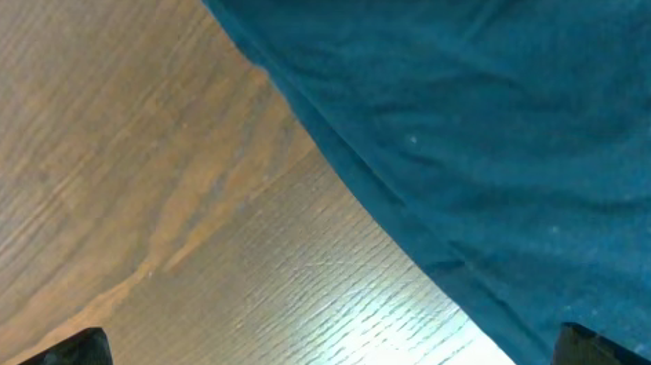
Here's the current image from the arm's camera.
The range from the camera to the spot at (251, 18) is twenty-five centimetres.
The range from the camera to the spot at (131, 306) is twenty-nine centimetres.
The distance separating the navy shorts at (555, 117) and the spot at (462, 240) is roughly eight centimetres.
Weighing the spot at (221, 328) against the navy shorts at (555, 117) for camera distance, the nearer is the navy shorts at (555, 117).
